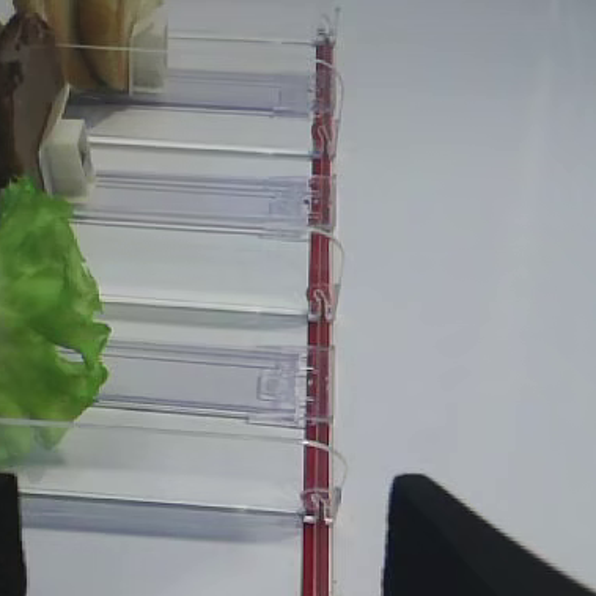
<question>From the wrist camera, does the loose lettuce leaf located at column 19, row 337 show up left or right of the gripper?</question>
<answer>left</answer>
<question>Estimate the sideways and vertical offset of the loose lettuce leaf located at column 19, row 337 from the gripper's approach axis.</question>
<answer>69 millimeters left; 31 millimeters down</answer>
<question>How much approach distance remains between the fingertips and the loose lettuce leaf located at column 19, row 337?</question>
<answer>163 millimeters</answer>
